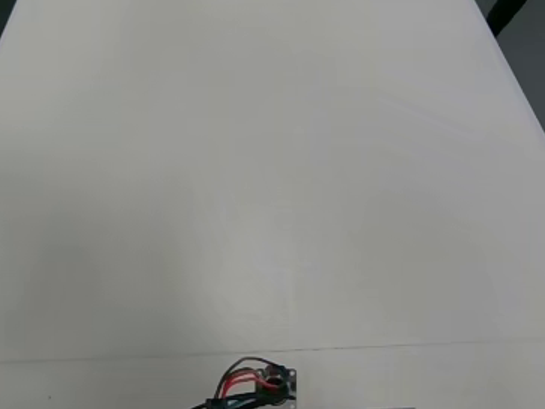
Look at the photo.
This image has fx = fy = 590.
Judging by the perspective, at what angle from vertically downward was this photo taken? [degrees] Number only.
44

